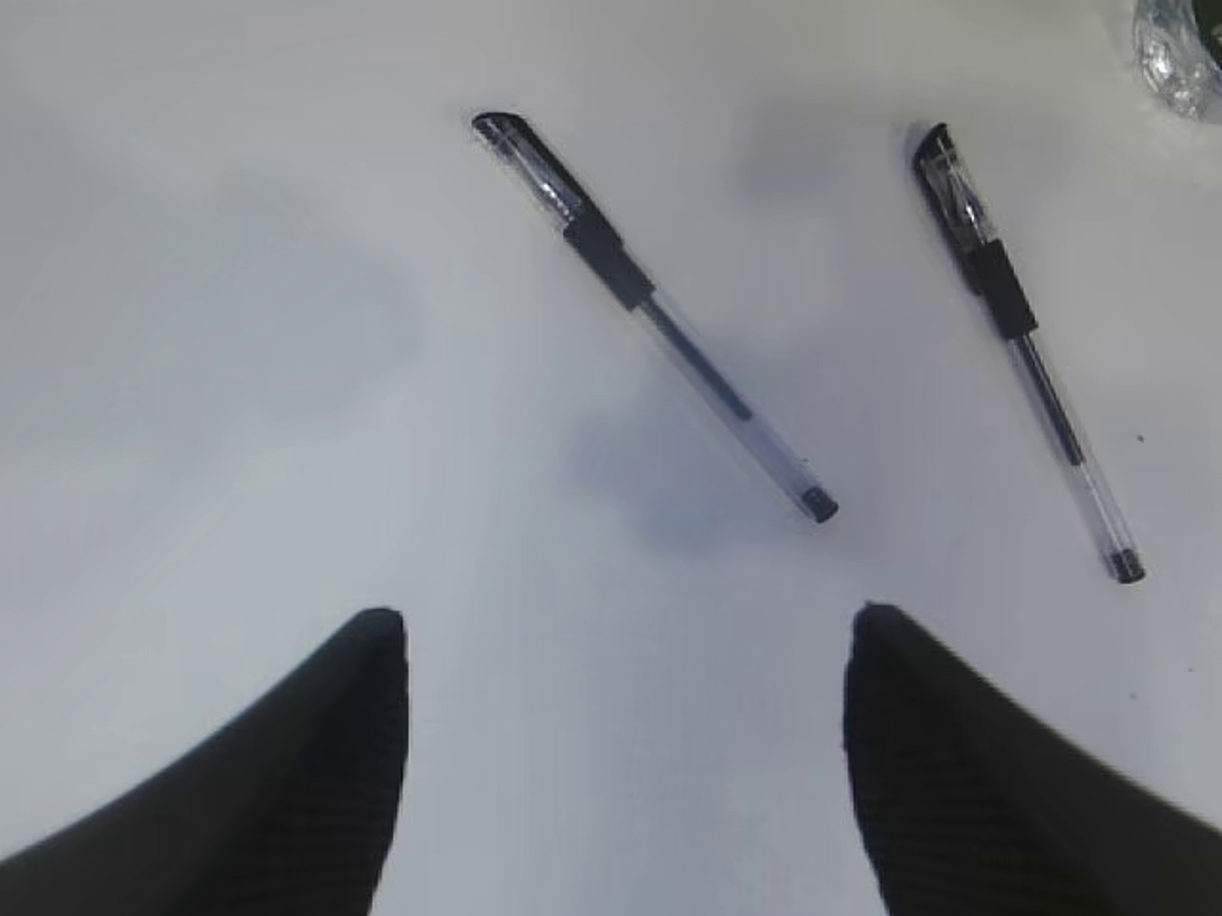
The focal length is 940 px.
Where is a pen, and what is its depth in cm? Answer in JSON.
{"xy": [506, 132], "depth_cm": 26.1}
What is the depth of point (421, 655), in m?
0.255
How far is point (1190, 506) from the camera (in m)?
0.299
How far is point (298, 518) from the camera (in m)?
0.251
